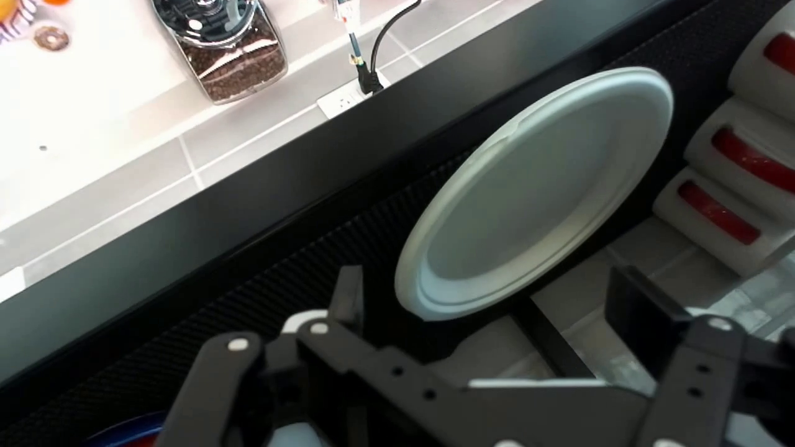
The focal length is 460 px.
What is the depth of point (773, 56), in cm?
32.0
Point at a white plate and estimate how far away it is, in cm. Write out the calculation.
Location: (535, 193)
Opposite edges: (408, 310), (659, 74)
Span in the image = √((659 - 408)² + (310 - 74)²) = 345 px
Actual span ≈ 20.3 cm
Distance = focal length · actual span / span in the image = 460 · 20.3 / 345 = 27.1 cm
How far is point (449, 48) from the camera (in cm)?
75.9
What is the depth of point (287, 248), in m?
0.23
